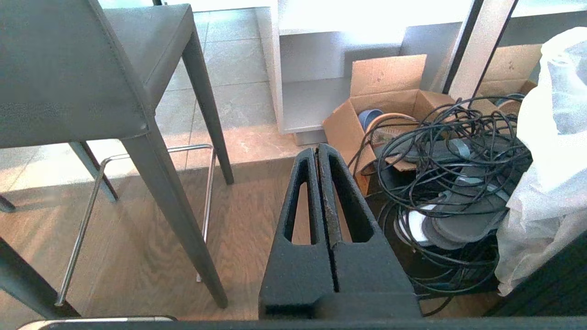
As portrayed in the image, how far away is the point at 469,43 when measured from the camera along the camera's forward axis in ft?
2.838

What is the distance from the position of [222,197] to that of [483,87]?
38.53 inches

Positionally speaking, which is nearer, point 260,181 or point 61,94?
point 61,94

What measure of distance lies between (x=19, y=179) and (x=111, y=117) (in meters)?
1.043

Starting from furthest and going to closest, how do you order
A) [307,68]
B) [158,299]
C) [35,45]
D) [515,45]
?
[307,68]
[515,45]
[158,299]
[35,45]

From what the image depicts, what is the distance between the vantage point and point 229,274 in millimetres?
778

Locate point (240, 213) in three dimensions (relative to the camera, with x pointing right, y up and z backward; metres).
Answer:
(-0.174, -0.143, -0.921)

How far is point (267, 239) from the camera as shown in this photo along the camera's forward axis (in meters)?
0.854

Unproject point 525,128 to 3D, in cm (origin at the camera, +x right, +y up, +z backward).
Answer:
(37.2, 6.4, -47.2)

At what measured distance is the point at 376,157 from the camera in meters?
0.771

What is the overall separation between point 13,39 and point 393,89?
913 mm

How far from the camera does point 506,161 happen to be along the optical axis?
0.528 m

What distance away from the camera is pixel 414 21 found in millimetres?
828

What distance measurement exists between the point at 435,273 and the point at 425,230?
0.308ft

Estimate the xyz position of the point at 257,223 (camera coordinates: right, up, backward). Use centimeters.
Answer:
(-11.4, -17.0, -89.1)

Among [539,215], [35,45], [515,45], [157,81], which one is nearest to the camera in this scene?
[35,45]

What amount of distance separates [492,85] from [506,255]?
0.730 metres

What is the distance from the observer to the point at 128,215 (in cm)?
92.4

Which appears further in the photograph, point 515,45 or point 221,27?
point 221,27

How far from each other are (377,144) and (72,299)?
2.948 ft

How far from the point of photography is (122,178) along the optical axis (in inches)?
40.94

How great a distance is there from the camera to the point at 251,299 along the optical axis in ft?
2.407

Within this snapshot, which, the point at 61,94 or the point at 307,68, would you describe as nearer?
the point at 61,94
